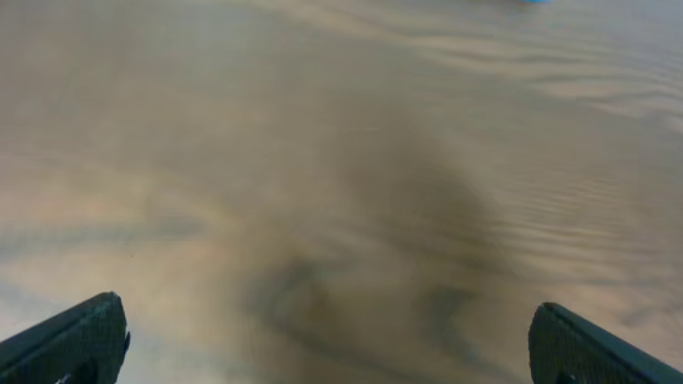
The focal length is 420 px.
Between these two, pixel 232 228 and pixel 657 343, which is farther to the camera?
pixel 657 343

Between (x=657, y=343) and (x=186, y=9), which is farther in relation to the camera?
(x=186, y=9)

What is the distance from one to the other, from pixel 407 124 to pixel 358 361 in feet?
0.523

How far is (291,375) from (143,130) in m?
0.161

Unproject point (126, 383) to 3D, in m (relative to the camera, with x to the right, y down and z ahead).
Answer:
(-0.097, 0.086, 0.186)

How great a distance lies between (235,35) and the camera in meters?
0.293

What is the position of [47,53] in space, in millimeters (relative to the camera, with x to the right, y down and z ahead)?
(-184, -87, 250)

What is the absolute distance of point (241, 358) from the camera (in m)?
0.202

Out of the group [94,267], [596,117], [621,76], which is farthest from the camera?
[621,76]

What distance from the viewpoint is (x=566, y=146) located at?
32.0 centimetres

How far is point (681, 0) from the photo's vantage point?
46.7 centimetres

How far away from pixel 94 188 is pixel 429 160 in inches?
8.03

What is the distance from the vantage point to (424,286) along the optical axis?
0.242m

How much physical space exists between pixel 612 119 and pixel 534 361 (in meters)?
0.323

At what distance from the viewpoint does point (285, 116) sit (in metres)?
0.272

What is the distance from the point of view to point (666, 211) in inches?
12.37

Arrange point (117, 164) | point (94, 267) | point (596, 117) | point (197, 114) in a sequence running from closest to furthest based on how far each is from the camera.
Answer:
point (94, 267) → point (117, 164) → point (197, 114) → point (596, 117)

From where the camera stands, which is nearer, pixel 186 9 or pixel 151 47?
pixel 151 47

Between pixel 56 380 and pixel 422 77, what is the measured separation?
0.296m

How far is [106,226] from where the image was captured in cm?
21.3

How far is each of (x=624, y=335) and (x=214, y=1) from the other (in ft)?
1.156

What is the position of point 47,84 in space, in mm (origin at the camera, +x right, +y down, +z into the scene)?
(-177, -65, 240)

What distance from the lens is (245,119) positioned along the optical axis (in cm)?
26.4
